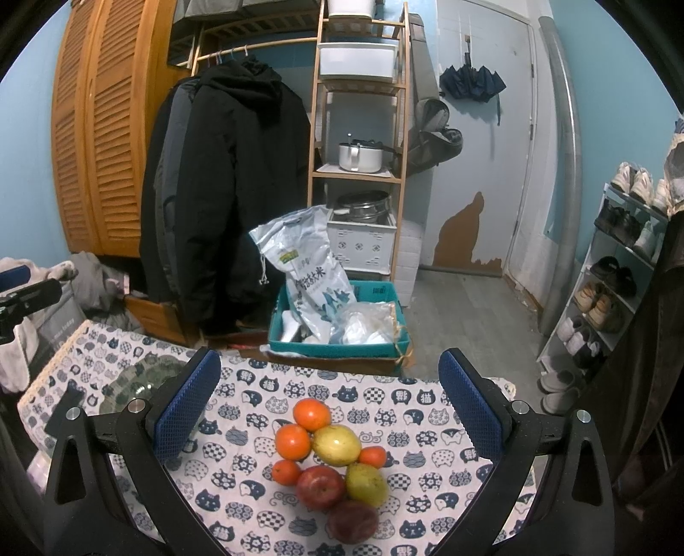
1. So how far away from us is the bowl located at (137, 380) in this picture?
449 mm
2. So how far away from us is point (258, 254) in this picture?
703 mm
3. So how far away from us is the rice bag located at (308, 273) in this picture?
701 mm
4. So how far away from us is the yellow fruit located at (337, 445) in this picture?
338 mm
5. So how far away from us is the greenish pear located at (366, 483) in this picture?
281 mm
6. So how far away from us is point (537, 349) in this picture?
1033 mm
